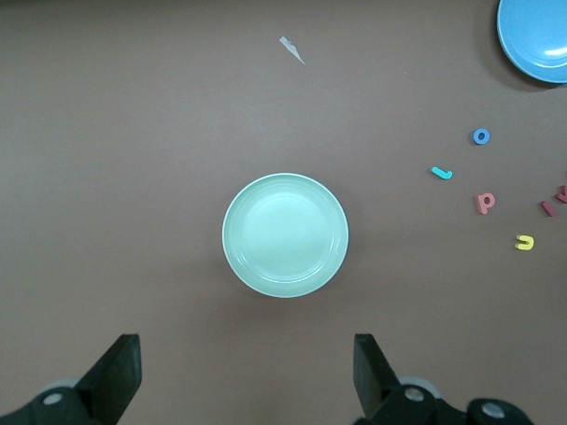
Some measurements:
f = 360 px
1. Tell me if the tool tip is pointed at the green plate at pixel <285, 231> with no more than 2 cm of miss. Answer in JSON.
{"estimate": false}
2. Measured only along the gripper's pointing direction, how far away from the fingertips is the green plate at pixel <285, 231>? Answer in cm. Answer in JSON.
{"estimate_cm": 42.5}
